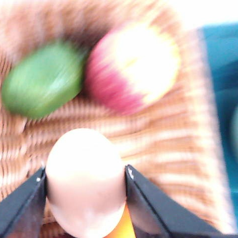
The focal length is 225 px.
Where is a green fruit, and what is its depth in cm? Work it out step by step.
Location: (43, 84)
Edges: (29, 55), (62, 104)
Apparent span = √((62 - 29)² + (104 - 55)²) = 59 px
True span ≈ 5.1 cm
Depth = focal length · true span / apparent span = 225 · 5.1 / 59 = 19.4 cm
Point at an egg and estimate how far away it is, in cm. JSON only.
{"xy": [84, 180], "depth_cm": 10.7}
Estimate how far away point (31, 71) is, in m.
0.184
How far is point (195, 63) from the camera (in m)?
0.201
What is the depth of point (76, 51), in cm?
21.1
